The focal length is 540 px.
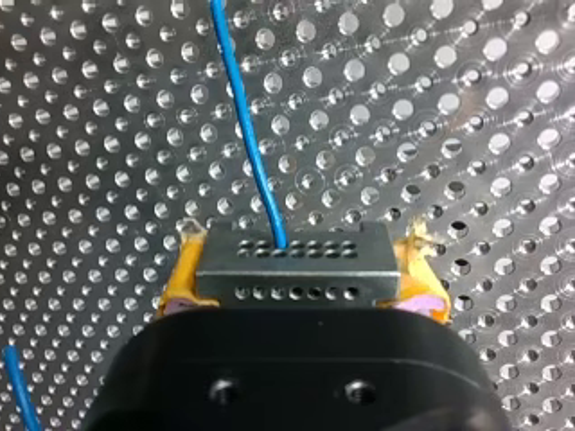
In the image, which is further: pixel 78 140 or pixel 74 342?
pixel 74 342

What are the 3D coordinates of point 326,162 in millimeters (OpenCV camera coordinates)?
(19, -26, 267)

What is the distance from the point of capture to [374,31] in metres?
0.24

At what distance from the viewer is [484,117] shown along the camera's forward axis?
0.24 m

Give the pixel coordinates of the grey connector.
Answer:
(291,261)

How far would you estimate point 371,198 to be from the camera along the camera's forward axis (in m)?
0.27

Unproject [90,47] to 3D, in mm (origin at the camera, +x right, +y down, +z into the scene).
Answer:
(-102, -87, 284)

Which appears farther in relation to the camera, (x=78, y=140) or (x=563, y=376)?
(x=78, y=140)

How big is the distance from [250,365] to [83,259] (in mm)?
293

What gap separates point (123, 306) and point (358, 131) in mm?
192

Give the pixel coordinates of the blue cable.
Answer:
[250, 142]

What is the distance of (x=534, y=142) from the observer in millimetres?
234

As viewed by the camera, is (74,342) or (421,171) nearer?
(421,171)

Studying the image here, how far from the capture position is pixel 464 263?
0.27 m

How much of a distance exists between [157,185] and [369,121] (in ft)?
0.41

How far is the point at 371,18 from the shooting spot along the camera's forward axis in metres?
0.24

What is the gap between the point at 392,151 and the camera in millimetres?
255

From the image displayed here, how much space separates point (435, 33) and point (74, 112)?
0.20 m

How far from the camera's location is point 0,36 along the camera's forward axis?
0.979ft
